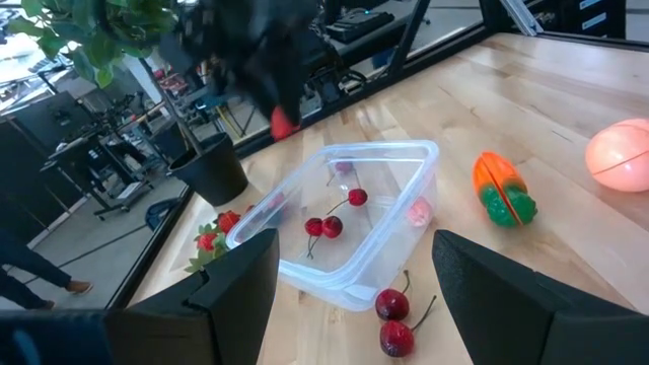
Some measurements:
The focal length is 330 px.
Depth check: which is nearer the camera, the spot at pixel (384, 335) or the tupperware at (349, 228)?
the spot at pixel (384, 335)

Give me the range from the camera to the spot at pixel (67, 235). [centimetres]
384.1 centimetres

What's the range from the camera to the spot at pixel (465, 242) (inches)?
3.6 inches

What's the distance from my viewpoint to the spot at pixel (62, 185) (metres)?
3.680 metres

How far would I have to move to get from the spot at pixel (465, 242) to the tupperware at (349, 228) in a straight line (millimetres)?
270 millimetres

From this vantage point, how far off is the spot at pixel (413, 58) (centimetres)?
69.7 centimetres

